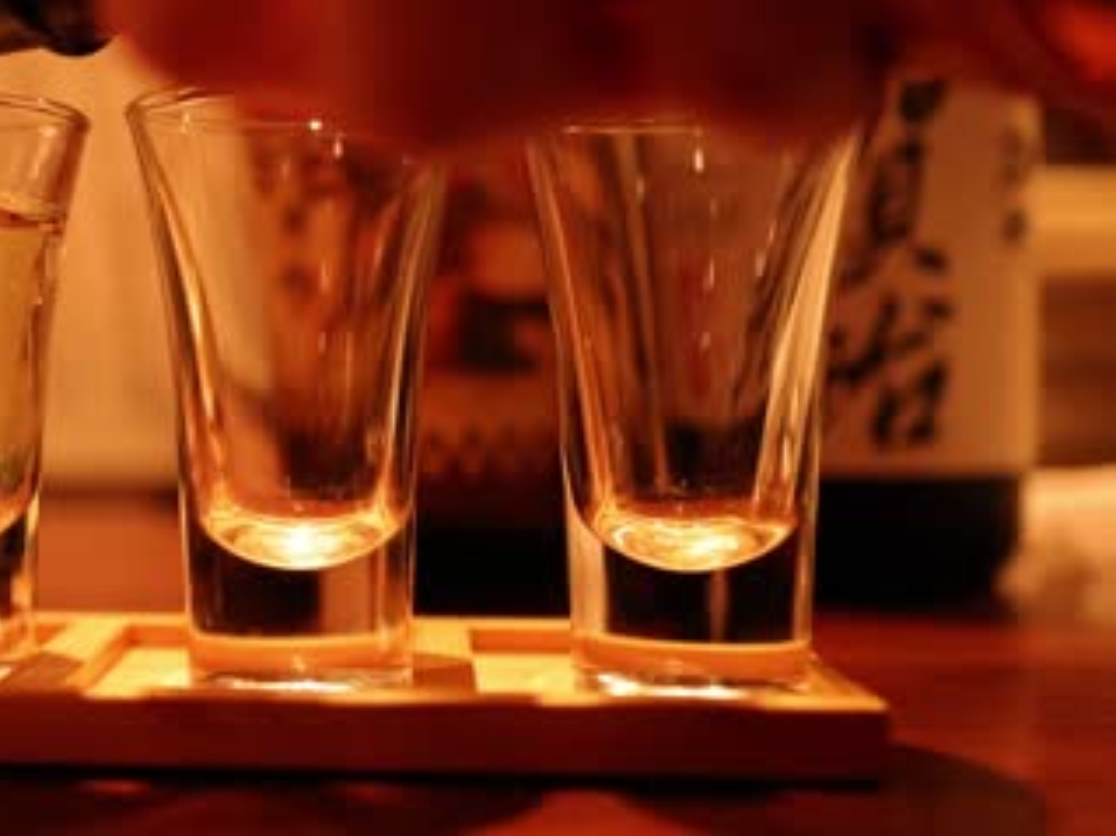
> What is the Euclidean distance between the shot glass located at 292,386 and point 218,641? A rough figure will do.
4cm
> The shot glass located at 292,386 — depth? A rough figure will do.
40cm
> What is the direct line distance between the wooden serving tray located at 246,729 and the glass base located at 690,666? A rough figure will do.
7cm
> What's the depth to point 687,36? A rough figure will do.
25cm
> Does point 523,50 appear closer to the camera than point 603,334 in this picture? Reply YES or NO.
YES
> Quick one: depth of the wooden serving tray located at 246,729? A rough figure will do.
38cm
